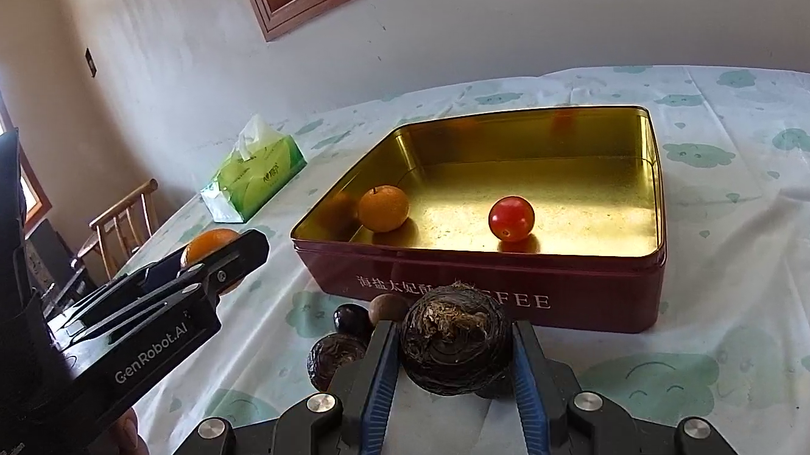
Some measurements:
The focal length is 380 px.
the dark fruit at pixel (454, 331) distance from the red tomato at pixel (511, 216)	0.140 metres
the red tomato at pixel (511, 216) breadth	0.030 metres
the dark fruit at pixel (454, 331) width, estimated	0.034 metres
object width the small orange at pixel (383, 208)	0.041 metres
camera range to the small orange at pixel (383, 208)	0.288 metres
